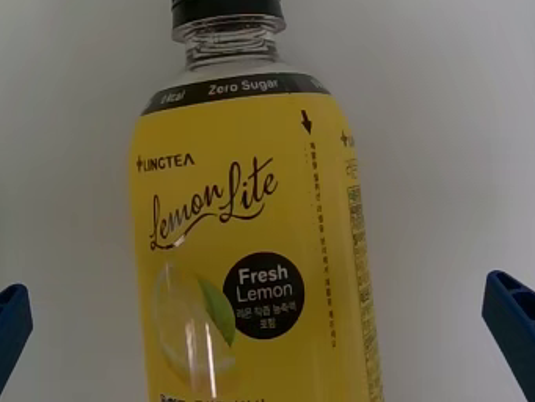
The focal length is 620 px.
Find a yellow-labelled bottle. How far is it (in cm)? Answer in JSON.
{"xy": [262, 350], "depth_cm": 14.1}
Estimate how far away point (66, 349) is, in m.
0.201
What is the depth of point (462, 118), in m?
0.210
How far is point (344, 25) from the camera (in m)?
0.211
